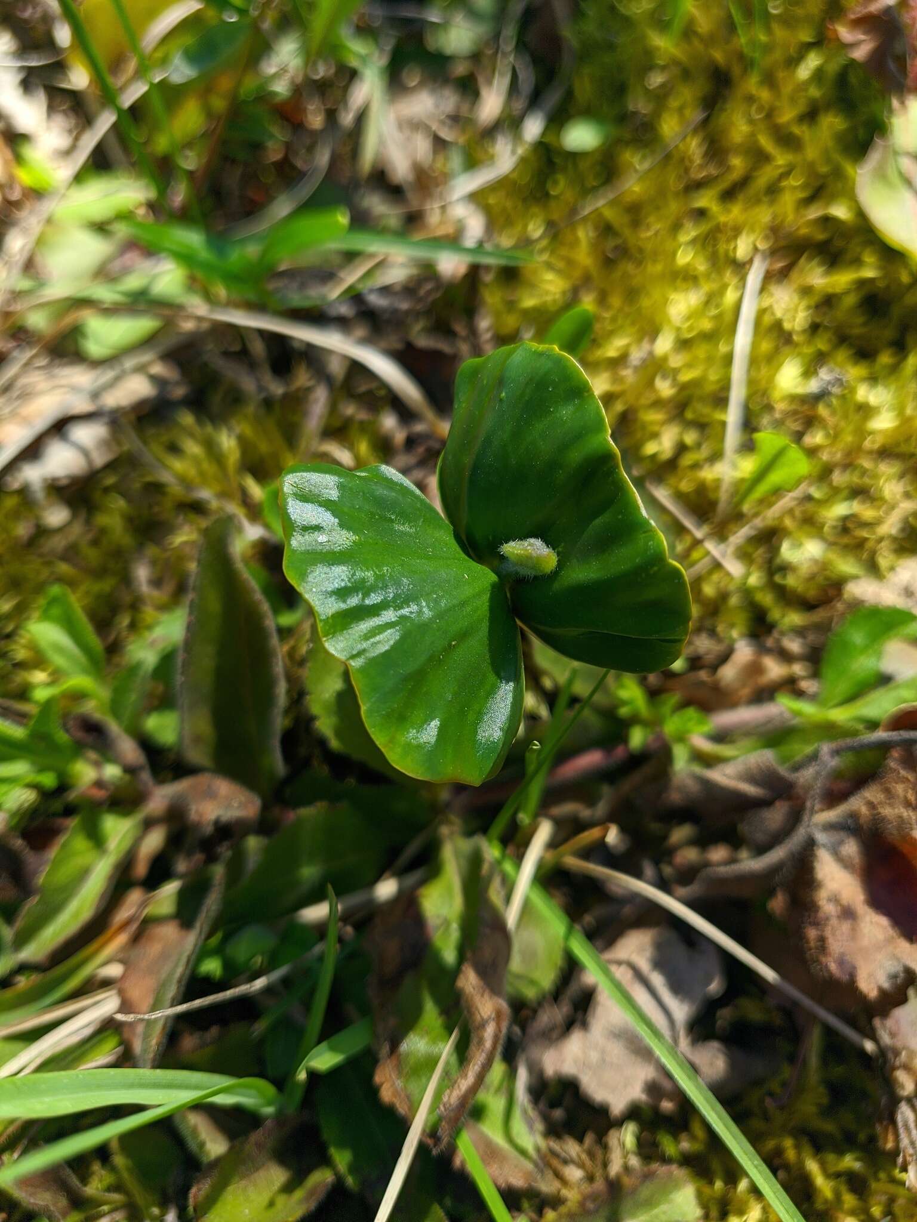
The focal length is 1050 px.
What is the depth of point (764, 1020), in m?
0.142
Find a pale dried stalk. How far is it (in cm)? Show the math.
Pixel: (724, 945)
Endpoints: (568, 857), (878, 1048)
Size in the image = √((878 - 568)² + (1048 - 857)²) = 364 px
Real size ≈ 4.8 cm
Distance = focal length × real size / size in the image = 1050 × 4.8 / 364 = 13.8 cm
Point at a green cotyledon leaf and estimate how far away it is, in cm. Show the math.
Pixel: (559, 510)
Endpoints: (478, 361), (645, 671)
Size in the image = √((645 - 478)² + (671 - 361)²) = 352 px
Real size ≈ 3.7 cm
Distance = focal length × real size / size in the image = 1050 × 3.7 / 352 = 11.0 cm
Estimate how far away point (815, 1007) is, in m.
0.135
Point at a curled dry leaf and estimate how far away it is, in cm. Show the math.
Pixel: (443, 991)
Endpoints: (445, 840), (501, 1187)
Size in the image = √((501 - 445)² + (1187 - 840)²) = 351 px
Real size ≈ 4.5 cm
Distance = focal length × real size / size in the image = 1050 × 4.5 / 351 = 13.5 cm
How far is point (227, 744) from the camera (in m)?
0.150
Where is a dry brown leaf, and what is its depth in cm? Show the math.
Pixel: (669, 1006)
Endpoints: (583, 1096), (718, 952)
Size in the image = √((718 - 583)² + (1096 - 952)²) = 197 px
Real size ≈ 2.7 cm
Distance = focal length × real size / size in the image = 1050 × 2.7 / 197 = 14.4 cm
